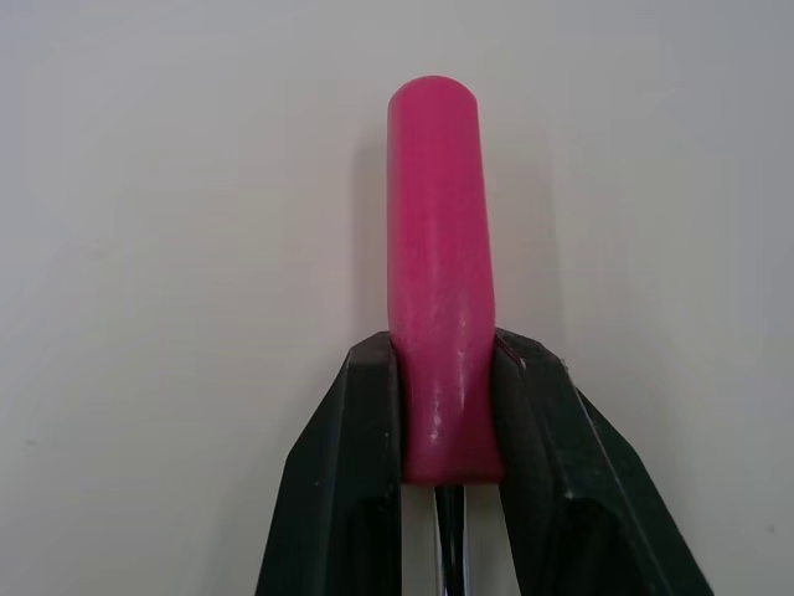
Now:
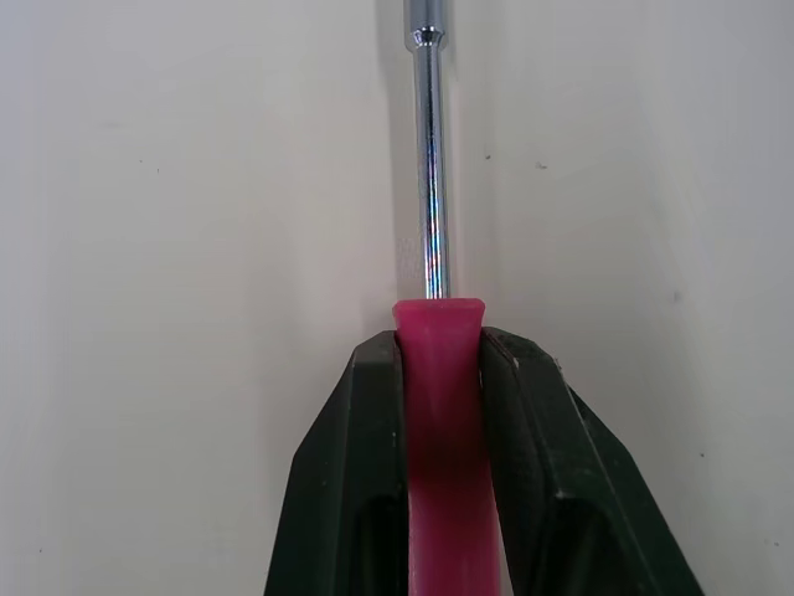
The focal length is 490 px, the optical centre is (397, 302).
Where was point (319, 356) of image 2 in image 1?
[672, 464]
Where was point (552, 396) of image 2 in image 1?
on the gripper
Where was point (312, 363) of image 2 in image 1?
[663, 469]
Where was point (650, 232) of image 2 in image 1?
out of view
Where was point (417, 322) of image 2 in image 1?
moved
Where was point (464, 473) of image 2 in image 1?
moved
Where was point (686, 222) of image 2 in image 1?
out of view
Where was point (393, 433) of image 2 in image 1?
on the gripper
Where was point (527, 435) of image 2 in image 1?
on the gripper
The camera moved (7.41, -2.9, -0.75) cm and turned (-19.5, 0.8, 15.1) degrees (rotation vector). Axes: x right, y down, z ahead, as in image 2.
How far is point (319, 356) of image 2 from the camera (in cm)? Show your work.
In image 1: (672, 464)
Lens distortion: small
Without the rotation = (672, 464) rotated by (19.5, -0.8, -15.1) degrees = (666, 220)
Disparity in x = 666 − 319 = 347 px
Pixels from centre = 666 − 397 = 269 px
Depth = (focal length × move right − pixels from centre × move ahead) / disparity = (490 × 7.41 − 269 × (-0.75)) / 347 = (3630.9 − (-201.75)) / 347 = 3832.65 / 347 = 11.0 cm
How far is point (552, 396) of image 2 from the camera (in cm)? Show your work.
In image 1: it moves with the camera, so can't triangulate
Depth by eye ≈ 6.9 cm
